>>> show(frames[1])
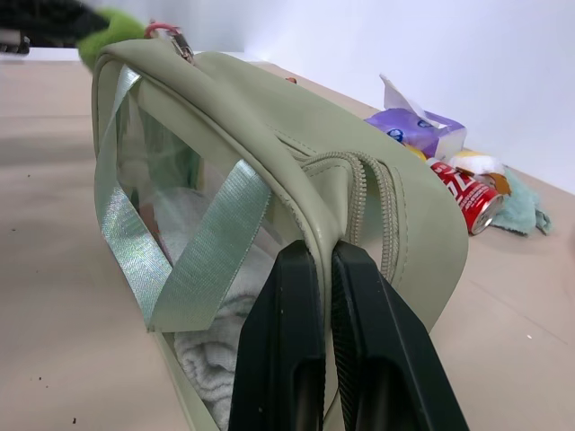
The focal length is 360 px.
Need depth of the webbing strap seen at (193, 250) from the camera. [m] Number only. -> 0.127
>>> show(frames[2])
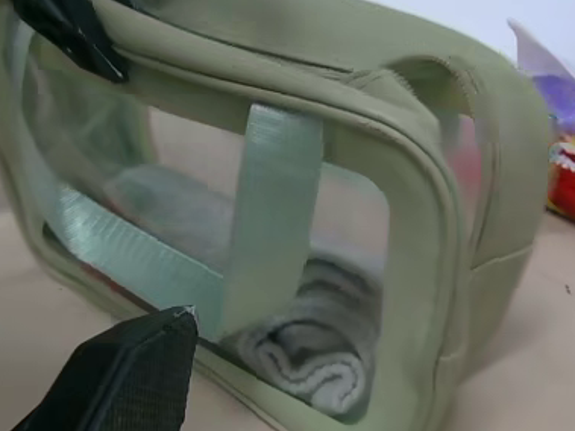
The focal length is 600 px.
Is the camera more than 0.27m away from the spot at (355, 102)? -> No.
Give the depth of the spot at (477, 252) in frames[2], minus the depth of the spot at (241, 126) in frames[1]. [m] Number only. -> 0.095
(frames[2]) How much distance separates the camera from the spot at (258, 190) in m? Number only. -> 0.206
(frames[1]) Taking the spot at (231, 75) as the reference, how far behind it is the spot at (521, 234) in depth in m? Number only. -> 0.259
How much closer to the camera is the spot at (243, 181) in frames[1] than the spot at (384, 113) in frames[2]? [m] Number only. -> 0.064
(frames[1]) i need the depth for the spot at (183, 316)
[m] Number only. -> 0.140
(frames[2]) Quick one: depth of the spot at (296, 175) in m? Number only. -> 0.197
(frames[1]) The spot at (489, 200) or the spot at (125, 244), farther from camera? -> spot at (489, 200)
